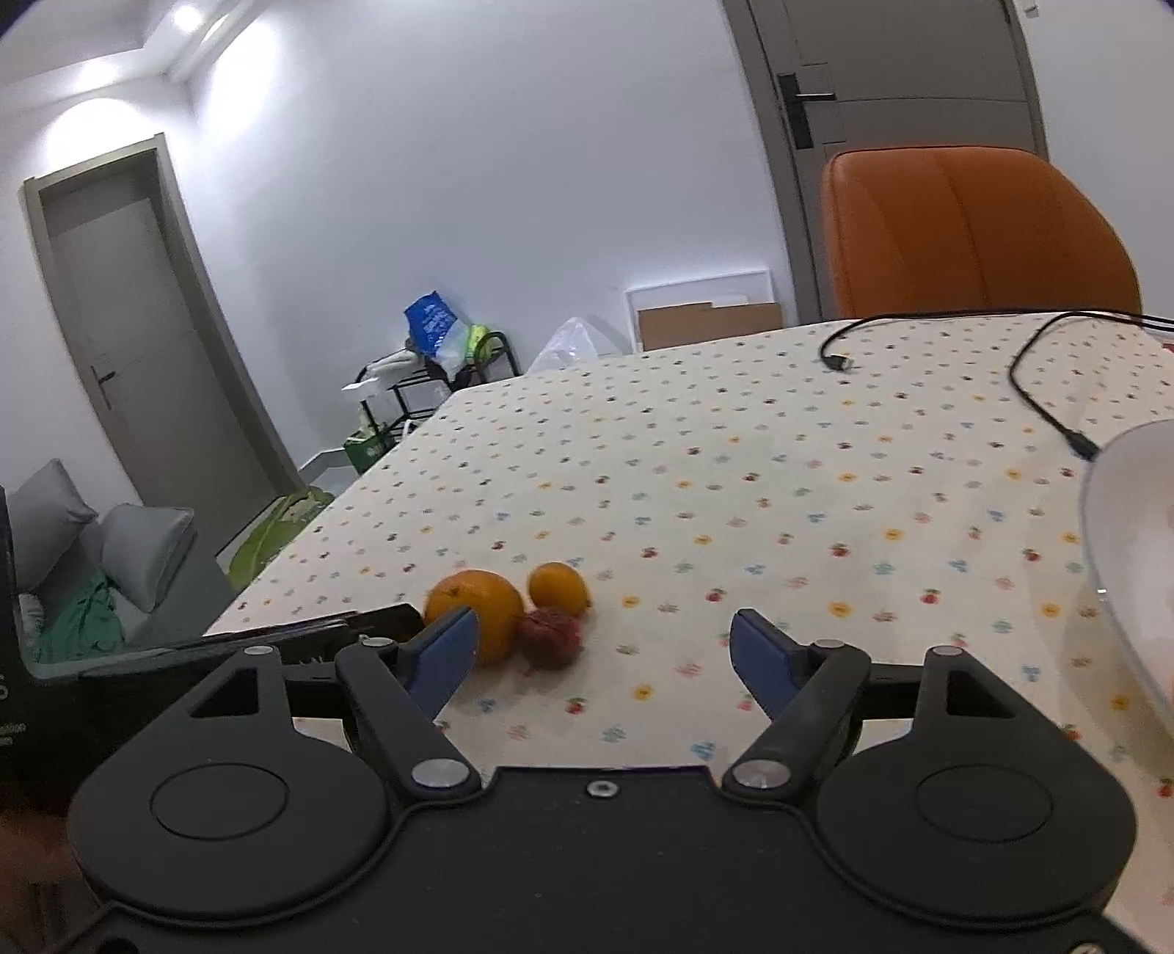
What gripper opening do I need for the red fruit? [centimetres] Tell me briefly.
Looks like 2.6 cm.

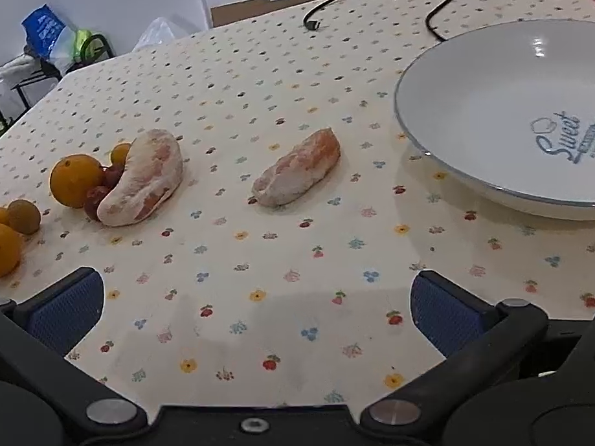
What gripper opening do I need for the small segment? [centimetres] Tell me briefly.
Looks like 2.5 cm.

